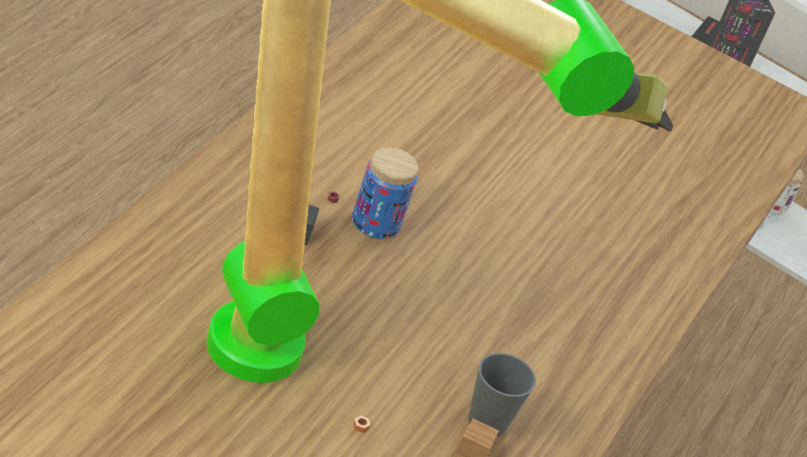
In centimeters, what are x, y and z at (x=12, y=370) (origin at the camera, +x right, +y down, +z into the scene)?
(-50.1, 18.2, 231.3)

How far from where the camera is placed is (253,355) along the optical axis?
2.39 metres

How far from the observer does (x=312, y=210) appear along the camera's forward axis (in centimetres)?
263.2

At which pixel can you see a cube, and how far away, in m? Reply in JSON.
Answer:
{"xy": [477, 440], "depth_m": 2.376}

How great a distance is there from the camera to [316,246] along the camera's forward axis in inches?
104.00

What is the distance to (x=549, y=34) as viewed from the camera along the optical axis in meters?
2.11

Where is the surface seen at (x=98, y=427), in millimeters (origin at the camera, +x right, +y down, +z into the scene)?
(-385, 252, 2278)

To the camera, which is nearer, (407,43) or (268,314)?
(268,314)

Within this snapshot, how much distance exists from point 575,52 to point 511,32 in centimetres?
8.6

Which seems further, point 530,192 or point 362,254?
point 530,192

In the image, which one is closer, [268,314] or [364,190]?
[268,314]

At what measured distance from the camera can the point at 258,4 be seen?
14.465 feet

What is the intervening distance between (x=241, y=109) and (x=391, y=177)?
1.53 m

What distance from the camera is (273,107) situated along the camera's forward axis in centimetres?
211.6

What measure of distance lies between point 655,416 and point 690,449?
0.10 m

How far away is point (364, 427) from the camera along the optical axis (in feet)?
7.81

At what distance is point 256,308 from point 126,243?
0.32 m

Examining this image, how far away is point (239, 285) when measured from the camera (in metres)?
2.35
